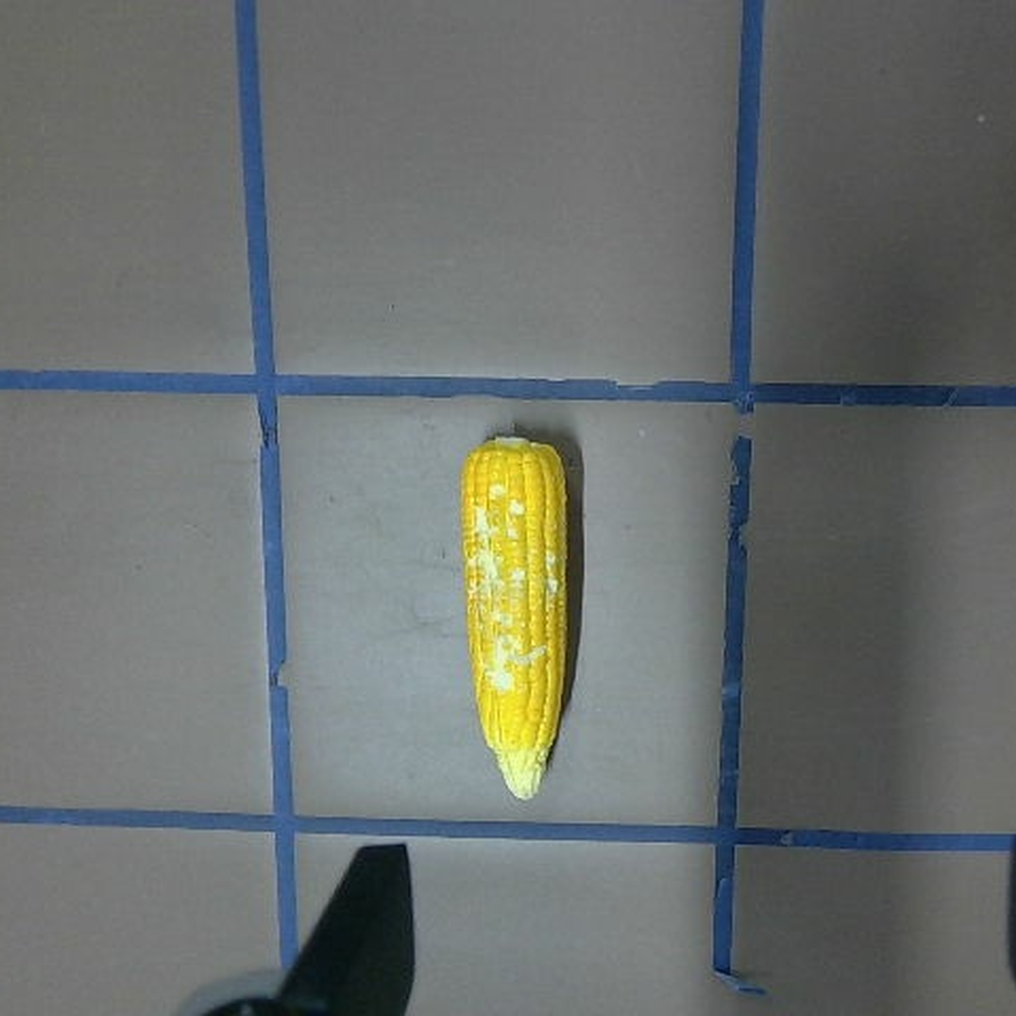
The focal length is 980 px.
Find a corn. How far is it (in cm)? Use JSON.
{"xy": [515, 523], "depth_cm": 46.8}
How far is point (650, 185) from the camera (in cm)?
47.5
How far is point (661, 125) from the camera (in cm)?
47.0
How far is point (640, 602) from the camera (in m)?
0.512
